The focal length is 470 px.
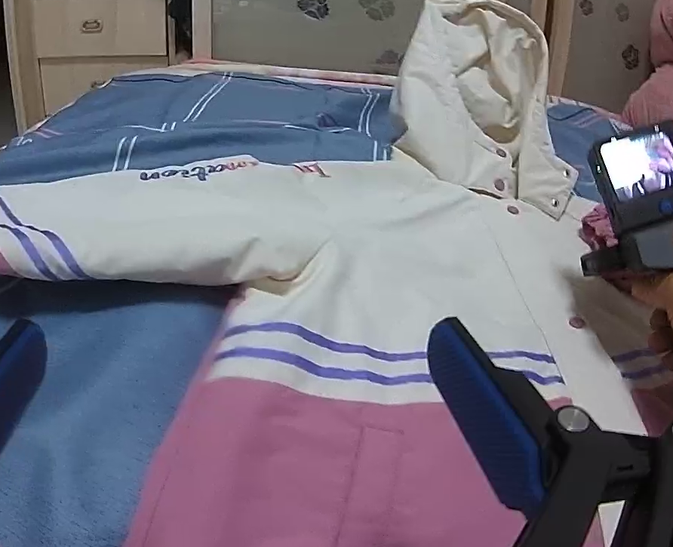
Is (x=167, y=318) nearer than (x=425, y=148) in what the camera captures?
Yes

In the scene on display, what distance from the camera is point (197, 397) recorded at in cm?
23.4

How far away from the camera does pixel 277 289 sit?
1.030 feet

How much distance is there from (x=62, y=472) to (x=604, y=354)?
37.1 cm

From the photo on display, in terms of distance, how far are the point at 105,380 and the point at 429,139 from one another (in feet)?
1.41

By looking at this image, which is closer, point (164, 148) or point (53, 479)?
point (53, 479)

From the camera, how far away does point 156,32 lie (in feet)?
3.50

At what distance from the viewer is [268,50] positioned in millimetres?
1087

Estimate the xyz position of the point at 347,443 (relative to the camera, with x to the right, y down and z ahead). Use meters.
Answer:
(0.009, 0.089, 0.233)

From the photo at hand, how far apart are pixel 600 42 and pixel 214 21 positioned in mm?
1120

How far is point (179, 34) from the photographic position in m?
1.09

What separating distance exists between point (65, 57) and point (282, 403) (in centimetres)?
132.0

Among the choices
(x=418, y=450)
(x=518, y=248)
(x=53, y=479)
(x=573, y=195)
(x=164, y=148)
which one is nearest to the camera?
(x=53, y=479)

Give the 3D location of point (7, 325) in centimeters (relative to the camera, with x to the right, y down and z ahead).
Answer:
(-22.4, 4.6, 26.5)

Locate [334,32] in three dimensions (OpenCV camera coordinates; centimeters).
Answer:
(1.5, -60.4, 106.9)

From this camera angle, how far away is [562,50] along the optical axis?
1.11 meters

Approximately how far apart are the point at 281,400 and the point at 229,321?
0.228ft

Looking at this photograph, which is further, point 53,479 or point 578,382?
point 578,382

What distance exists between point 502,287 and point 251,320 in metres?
0.22

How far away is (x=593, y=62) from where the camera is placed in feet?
3.70

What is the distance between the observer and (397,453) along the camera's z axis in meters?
0.23

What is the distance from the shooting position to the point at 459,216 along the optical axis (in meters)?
0.47

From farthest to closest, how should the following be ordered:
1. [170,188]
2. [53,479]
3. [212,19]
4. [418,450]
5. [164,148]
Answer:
[212,19], [164,148], [170,188], [418,450], [53,479]
